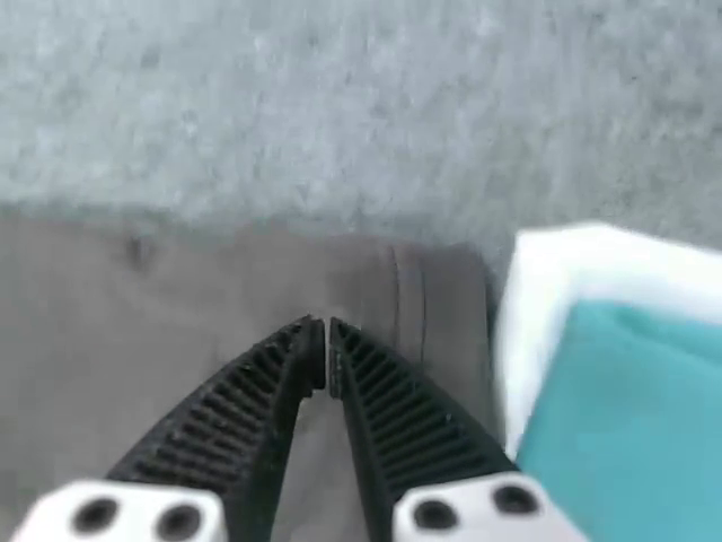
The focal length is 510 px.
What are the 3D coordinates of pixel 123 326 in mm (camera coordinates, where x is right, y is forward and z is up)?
(-70, 156, -19)

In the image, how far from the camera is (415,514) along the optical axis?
75mm

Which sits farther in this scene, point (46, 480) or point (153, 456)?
point (46, 480)

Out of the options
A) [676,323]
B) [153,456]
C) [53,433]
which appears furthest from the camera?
[53,433]

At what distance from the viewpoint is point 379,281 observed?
0.496ft

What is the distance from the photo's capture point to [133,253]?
15.2cm

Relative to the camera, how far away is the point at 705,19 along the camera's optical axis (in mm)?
140

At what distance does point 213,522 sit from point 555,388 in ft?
0.306

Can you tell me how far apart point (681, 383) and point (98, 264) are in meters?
0.163

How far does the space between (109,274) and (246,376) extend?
7.0 centimetres

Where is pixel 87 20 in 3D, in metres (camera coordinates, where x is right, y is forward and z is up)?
(-0.073, 0.140, 0.066)

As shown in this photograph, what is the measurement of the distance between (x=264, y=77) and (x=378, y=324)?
0.255 feet

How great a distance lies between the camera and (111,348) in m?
0.157

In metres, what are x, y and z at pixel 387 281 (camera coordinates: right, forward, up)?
(0.010, 0.151, -0.005)

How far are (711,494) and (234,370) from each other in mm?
131

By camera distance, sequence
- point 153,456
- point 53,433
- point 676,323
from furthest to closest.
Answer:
point 53,433 → point 676,323 → point 153,456

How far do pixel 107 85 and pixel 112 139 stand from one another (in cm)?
1.5

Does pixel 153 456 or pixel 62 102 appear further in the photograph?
pixel 62 102

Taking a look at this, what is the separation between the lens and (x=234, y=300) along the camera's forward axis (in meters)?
0.154

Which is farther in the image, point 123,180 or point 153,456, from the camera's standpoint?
point 123,180

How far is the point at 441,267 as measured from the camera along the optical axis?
0.154m

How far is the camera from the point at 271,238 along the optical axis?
0.154 m

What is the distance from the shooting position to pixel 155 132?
0.484ft
